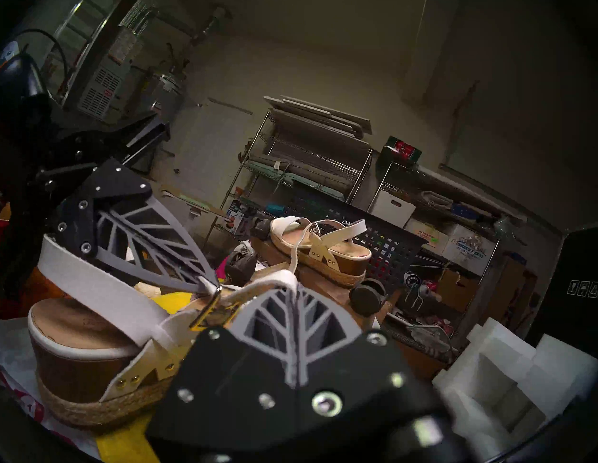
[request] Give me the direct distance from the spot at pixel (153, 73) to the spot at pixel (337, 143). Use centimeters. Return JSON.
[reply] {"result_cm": 276.5}
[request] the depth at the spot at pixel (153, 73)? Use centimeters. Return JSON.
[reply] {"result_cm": 273.3}
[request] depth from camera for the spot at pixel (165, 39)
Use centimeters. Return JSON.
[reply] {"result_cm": 267.7}
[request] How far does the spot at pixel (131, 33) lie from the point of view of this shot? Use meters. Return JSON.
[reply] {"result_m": 1.852}
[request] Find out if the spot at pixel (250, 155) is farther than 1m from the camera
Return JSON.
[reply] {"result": true}
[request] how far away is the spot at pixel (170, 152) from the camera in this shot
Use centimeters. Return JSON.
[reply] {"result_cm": 323.1}
